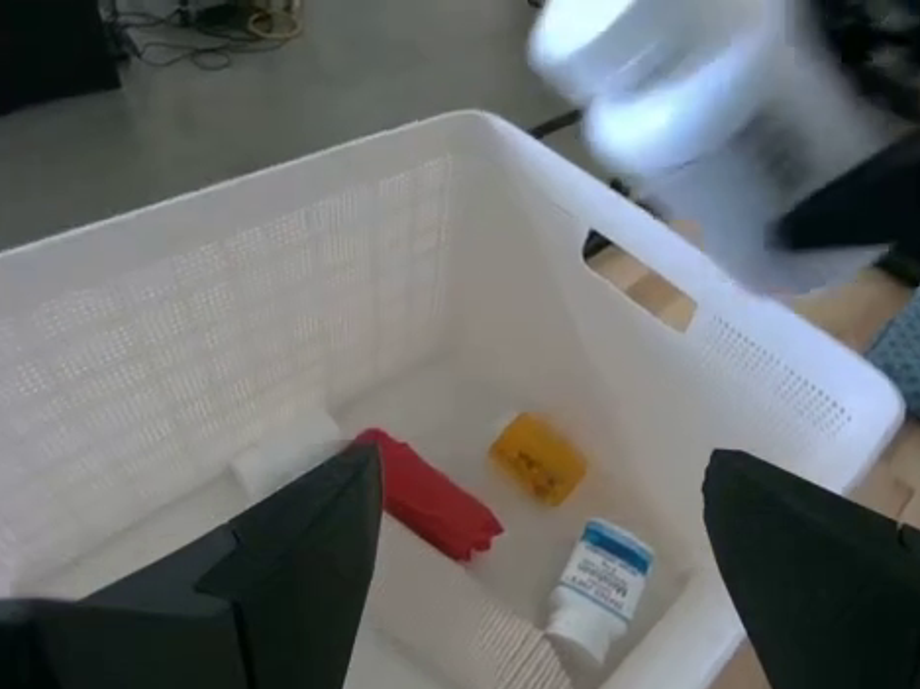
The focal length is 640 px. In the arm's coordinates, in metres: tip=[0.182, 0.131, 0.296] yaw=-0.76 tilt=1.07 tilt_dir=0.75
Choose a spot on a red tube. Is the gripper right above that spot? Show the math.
Red tube: at (432, 497)
Going straight down, the gripper lands: below the picture
Error right in the picture ≈ -0.015 m
Error up in the picture ≈ 0.142 m
Picture right, in the arm's axes = (cos(yaw), sin(yaw)) = (cos(-0.76), sin(-0.76)) = (0.725, -0.689)
Picture up, in the arm's axes = (-sin(yaw), cos(yaw)) = (0.689, 0.725)
Move = error right × picture right + error up × picture up = -0.015 × (0.725, -0.689) + 0.142 × (0.689, 0.725) = (0.087, 0.113) m
New position = tip + move = (0.182, 0.131) + (0.087, 0.113) = (0.269, 0.244) m
Length of the move = √(0.087² + 0.113²) = 0.143 m
Lined up (within 0.02 m)? 0.143 ≥ 0.02, so no
